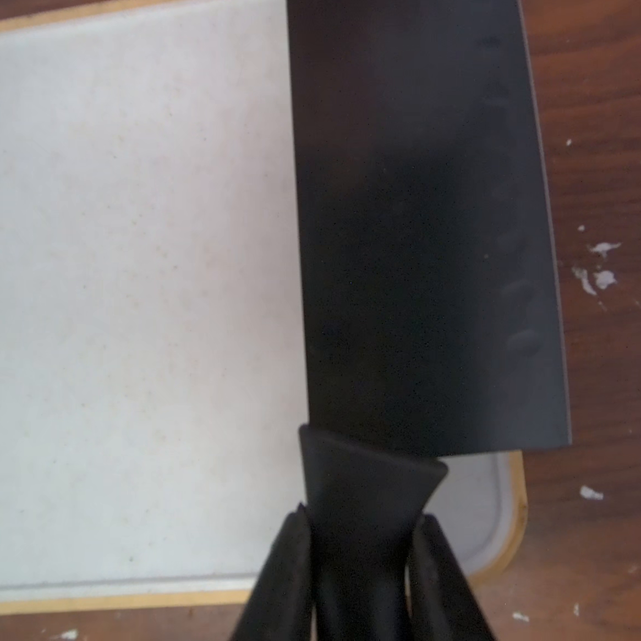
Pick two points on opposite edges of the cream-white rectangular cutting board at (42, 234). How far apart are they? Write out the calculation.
Real span ≈ 21.4 cm
Edges: (31, 18), (62, 608)
Span in pixels = √((62 − 31)² + (608 − 18)²) = 591 px
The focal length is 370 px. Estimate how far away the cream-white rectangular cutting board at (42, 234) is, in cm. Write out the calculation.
Depth = focal length × real span ÷ span in pixels = 370 × 21.4 ÷ 591 = 13.4 cm
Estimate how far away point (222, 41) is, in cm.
14.2
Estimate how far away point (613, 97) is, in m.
0.13
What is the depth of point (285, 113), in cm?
13.8
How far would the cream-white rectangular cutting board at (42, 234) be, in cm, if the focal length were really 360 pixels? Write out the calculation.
Depth = focal length × real span ÷ span in pixels = 360 × 21.4 ÷ 591 = 13.0 cm
